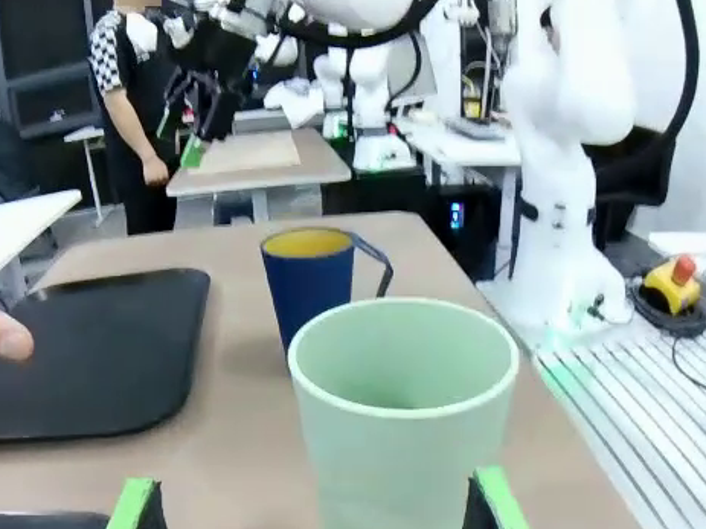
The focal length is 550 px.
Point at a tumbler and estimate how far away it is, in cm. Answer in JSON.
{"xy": [406, 447], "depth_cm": 17.7}
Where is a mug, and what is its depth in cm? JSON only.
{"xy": [311, 282], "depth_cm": 43.0}
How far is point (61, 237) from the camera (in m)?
4.004
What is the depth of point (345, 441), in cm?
18.5
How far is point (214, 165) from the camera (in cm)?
194.5
